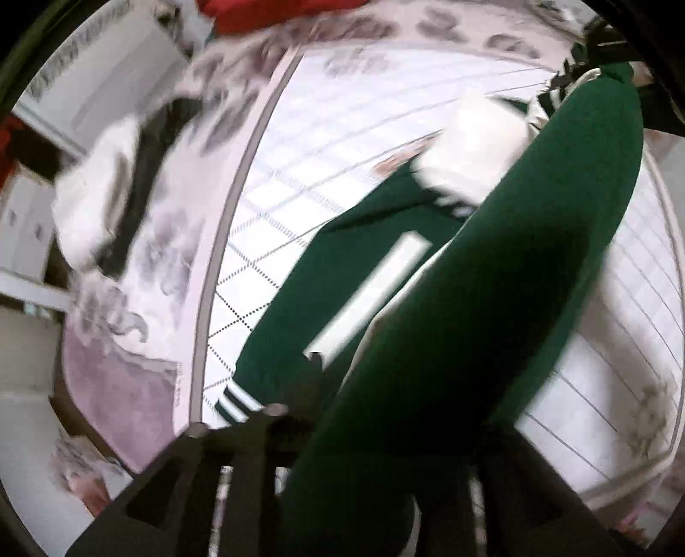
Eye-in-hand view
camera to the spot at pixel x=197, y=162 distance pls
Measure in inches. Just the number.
15.4
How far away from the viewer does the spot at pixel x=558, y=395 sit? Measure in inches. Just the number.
7.4
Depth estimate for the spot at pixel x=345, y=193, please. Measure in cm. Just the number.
29.1
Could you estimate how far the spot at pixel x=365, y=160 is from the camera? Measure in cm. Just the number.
29.7
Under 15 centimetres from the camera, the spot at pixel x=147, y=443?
No
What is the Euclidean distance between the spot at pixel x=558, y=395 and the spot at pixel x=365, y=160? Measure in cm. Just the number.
35.1
